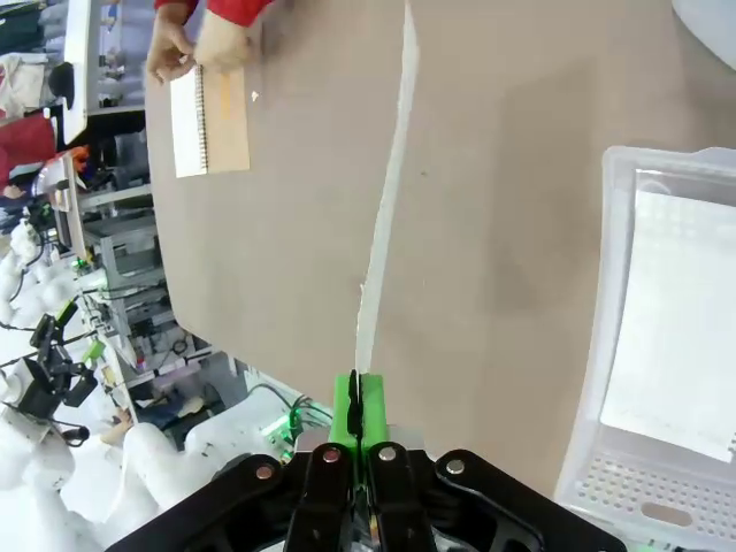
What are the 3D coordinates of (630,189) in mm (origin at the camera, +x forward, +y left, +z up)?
(269, -199, 74)

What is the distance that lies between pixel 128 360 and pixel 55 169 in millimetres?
1340

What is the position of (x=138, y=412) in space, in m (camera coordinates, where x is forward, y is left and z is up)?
(2.273, 1.452, -0.794)

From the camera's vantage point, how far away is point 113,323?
7.459 ft

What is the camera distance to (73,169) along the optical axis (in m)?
1.73

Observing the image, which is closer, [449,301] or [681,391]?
[681,391]

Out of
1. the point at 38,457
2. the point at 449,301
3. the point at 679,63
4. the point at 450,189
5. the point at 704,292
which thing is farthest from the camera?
the point at 38,457

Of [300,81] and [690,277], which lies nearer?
[690,277]

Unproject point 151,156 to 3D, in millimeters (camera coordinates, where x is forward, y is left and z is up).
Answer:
(849, 507, 301)

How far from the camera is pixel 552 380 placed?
36.1 cm

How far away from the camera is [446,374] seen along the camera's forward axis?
0.45m

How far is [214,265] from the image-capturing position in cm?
74.7

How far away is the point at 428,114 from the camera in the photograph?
373mm

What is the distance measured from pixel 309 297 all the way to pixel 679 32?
523 millimetres

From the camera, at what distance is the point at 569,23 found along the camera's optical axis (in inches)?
10.18

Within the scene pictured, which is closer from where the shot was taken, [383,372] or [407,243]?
[407,243]

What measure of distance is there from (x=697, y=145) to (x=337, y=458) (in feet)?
1.03

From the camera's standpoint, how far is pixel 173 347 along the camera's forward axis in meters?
3.02

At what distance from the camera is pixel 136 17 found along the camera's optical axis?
9.290 feet

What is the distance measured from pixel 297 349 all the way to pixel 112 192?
197.6 cm

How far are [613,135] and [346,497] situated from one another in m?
0.31

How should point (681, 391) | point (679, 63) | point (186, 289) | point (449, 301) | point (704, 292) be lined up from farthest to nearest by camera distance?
point (186, 289)
point (449, 301)
point (681, 391)
point (704, 292)
point (679, 63)

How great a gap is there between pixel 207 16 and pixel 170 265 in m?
0.63
